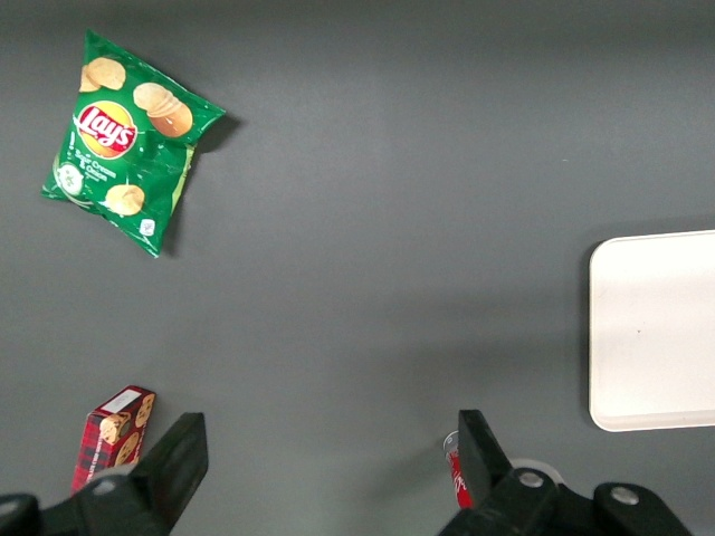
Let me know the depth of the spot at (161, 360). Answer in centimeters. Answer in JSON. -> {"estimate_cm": 60.5}
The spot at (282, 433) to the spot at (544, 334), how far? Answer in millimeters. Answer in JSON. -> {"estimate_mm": 390}
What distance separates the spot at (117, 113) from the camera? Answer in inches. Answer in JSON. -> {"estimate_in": 18.9}
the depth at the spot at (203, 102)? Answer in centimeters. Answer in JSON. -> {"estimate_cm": 51.1}
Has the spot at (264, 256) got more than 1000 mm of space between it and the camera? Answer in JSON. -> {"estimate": false}
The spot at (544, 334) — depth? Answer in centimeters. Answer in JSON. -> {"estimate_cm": 58.0}
